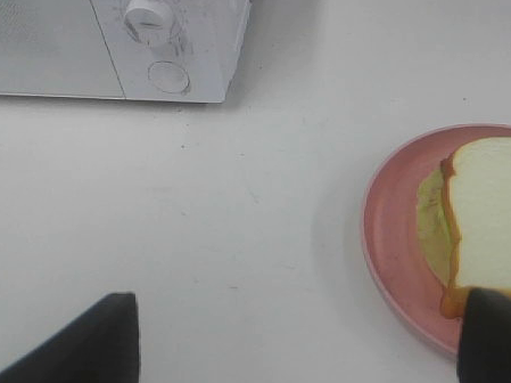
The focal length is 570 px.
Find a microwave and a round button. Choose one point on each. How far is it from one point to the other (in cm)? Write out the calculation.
Microwave: pixel (83, 15), depth ≈ 46.0 cm
Round button: pixel (166, 75), depth ≈ 50.0 cm
Difference across the image ≈ 7.0 cm
Depth difference = 50.0 - 46.0 = 4.0 cm
Straight-line distance = √(difference across the image² + depth difference²) = √(7.0² + 4.0²) = 8.1 cm
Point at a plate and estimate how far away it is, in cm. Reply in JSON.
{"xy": [404, 277], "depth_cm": 41.3}
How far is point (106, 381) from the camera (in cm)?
10.1
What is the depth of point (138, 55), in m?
0.48
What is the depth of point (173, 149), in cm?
50.7
